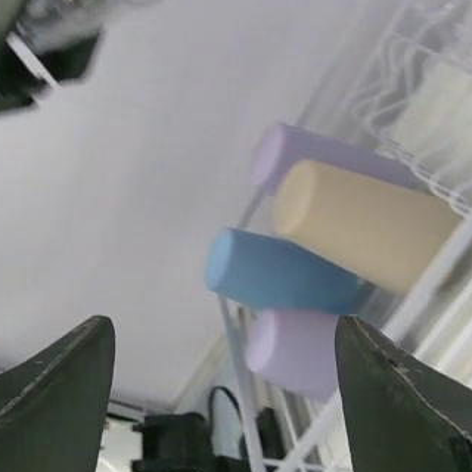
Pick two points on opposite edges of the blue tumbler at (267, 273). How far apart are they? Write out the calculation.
Actual size ≈ 14.6 cm
Edges: (209, 259), (360, 297)
Size in the image = sqrt((360 - 209)^2 + (297 - 259)^2) = 156 px
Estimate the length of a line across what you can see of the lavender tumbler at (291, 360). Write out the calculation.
Actual size ≈ 6.3 cm
Edges: (291, 391), (293, 309)
Size in the image = sqrt((293 - 291)^2 + (391 - 309)^2) = 82 px
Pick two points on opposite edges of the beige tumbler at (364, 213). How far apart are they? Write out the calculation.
Actual size ≈ 6.9 cm
Edges: (339, 264), (381, 181)
Size in the image = sqrt((381 - 339)^2 + (264 - 181)^2) = 93 px
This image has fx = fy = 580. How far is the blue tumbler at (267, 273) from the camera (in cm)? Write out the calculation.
Distance = focal length * actual size / size in the image = 580 * 14.6 / 156 = 54.3 cm
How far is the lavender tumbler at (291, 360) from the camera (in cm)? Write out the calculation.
Distance = focal length * actual size / size in the image = 580 * 6.3 / 82 = 44.6 cm
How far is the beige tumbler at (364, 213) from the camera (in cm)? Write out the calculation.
Distance = focal length * actual size / size in the image = 580 * 6.9 / 93 = 43.0 cm
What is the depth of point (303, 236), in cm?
42.2
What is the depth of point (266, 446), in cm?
60.8
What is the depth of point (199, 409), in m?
0.84
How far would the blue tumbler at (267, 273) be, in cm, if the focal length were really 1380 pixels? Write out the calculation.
Distance = focal length * actual size / size in the image = 1380 * 14.6 / 156 = 129.2 cm
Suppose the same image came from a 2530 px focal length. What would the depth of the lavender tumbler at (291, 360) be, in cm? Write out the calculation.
Distance = focal length * actual size / size in the image = 2530 * 6.3 / 82 = 194.4 cm
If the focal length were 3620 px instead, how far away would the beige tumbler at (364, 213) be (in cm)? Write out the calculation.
Distance = focal length * actual size / size in the image = 3620 * 6.9 / 93 = 268.6 cm
